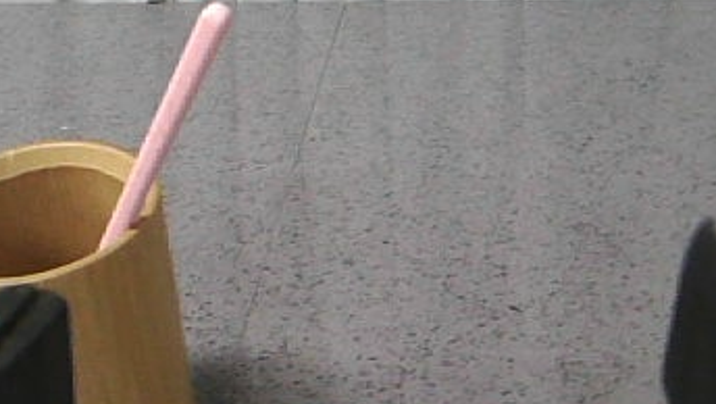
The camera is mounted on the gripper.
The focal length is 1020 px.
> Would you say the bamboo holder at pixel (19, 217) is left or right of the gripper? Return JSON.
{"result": "left"}
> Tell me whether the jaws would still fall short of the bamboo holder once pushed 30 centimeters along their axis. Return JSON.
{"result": false}
